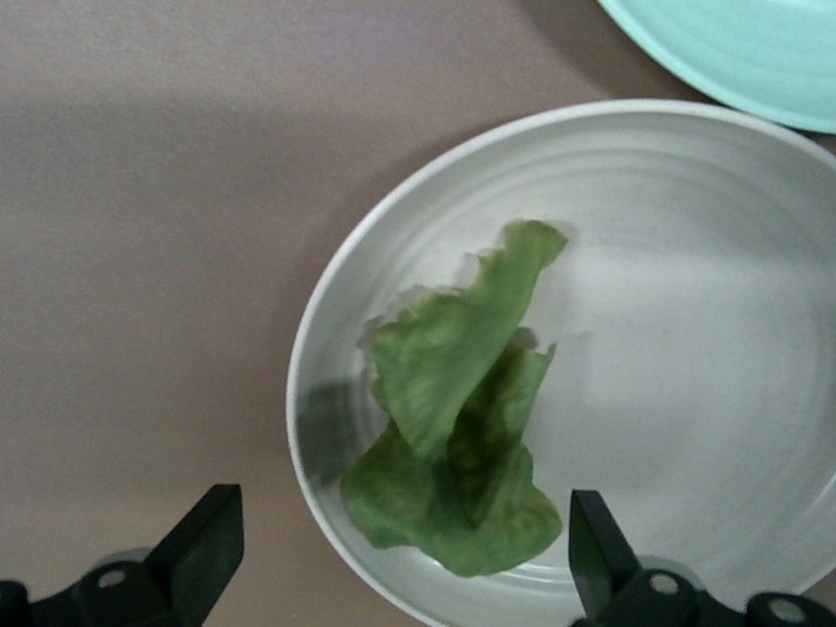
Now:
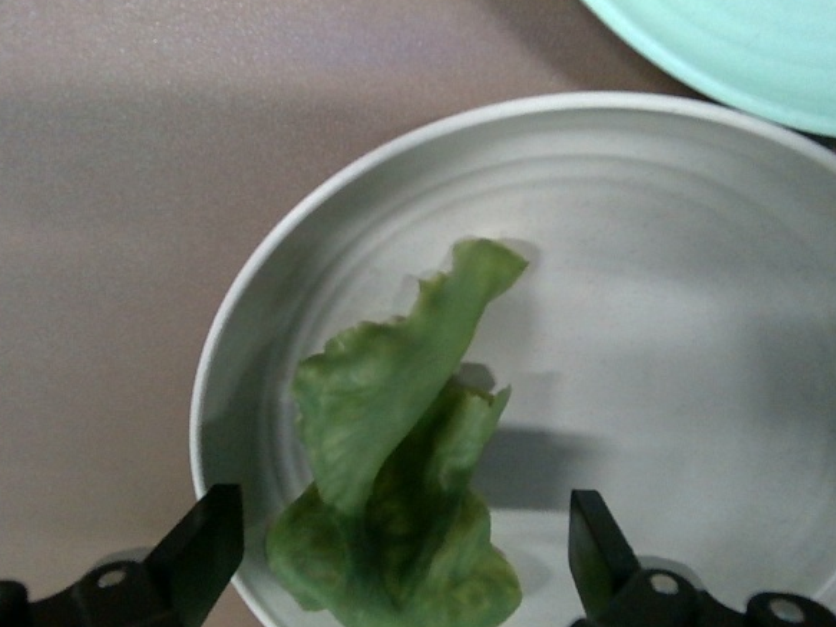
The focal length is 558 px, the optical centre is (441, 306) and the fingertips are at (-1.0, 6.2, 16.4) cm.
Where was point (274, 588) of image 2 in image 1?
[350, 528]
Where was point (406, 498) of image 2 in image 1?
[472, 439]
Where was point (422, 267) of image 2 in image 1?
[478, 246]
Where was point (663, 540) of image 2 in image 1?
[678, 475]
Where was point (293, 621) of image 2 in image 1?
[366, 556]
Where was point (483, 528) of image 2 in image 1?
[528, 470]
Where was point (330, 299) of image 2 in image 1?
[399, 276]
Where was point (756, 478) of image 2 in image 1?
[756, 418]
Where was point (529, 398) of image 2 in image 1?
[569, 354]
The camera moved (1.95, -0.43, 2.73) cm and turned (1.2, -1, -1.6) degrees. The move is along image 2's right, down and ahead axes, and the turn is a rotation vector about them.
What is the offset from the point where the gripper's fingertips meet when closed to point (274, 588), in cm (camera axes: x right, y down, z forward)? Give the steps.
Match in image 1: (350, 528)
Lens distortion: small
With the camera's turn undone = (350, 528) rotated by (-1.2, 1, 1.6) degrees = (353, 538)
Disparity in x = 353 − 274 = 79 px
Pixels from centre = 353 − 441 = -88 px
Depth = (focal length × move right − pixels from centre × move ahead) ÷ disparity = (558 × 1.95 − (-88) × 2.73) ÷ 79 = (1088.1 − (-240.24)) ÷ 79 = 1328.34 ÷ 79 = 16.8 cm
Right of the camera = (x − centre x) × depth ÷ focal length = (274 − 441) × 16.8 ÷ 558 = -5.0 cm
Down from the camera = (y − centre y) × depth ÷ focal length = (588 − 306) × 16.8 ÷ 558 = 8.5 cm
Offset = (right, down, depth) − fingertips = (-5.0, 8.5, 16.8) − (-1.0, 6.2, 16.4) = (-4.0, 2.3, 0.4) cm
Would the fingertips close on that exact spot? no
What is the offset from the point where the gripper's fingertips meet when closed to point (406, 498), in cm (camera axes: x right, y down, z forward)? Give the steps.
Match in image 1: (472, 439)
Lens distortion: small
With the camera's turn undone = (472, 439) rotated by (-1.2, 1, 1.6) degrees = (478, 453)
Disparity in x = 478 − 406 = 72 px
Pixels from centre = 478 − 441 = 37 px
Depth = (focal length × move right − pixels from centre × move ahead) ÷ disparity = (558 × 1.95 − 37 × 2.73) ÷ 72 = (1088.1 − 101.01) ÷ 72 = 987.09 ÷ 72 = 13.7 cm
Right of the camera = (x − centre x) × depth ÷ focal length = (406 − 441) × 13.7 ÷ 558 = -0.9 cm
Down from the camera = (y − centre y) × depth ÷ focal length = (498 − 306) × 13.7 ÷ 558 = 4.7 cm
Offset = (right, down, depth) − fingertips = (-0.9, 4.7, 13.7) − (-1.0, 6.2, 16.4) = (0.1, -1.5, -2.7) cm
Would the fingertips close on that exact spot? maybe
